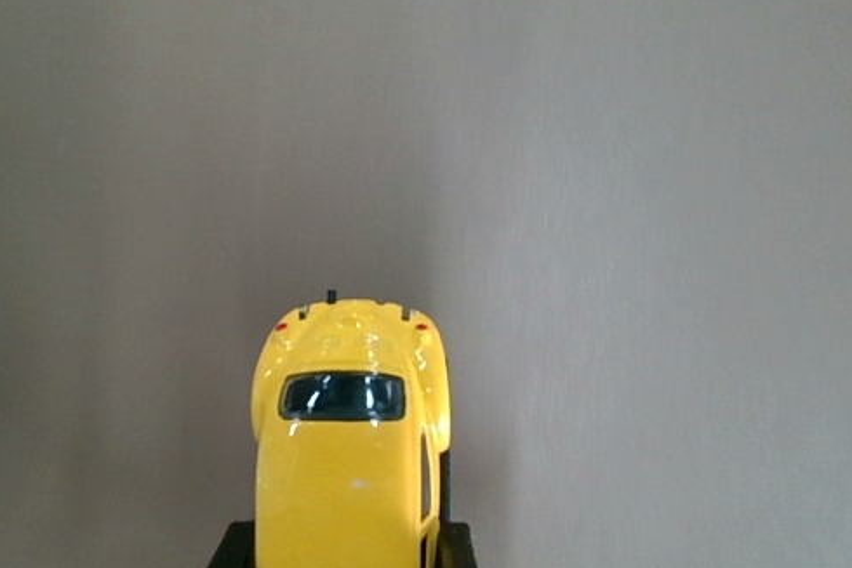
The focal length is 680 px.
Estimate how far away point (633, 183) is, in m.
0.195
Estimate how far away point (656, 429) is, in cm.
19.5
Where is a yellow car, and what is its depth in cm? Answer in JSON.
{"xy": [352, 391], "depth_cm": 13.3}
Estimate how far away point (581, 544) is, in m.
0.196
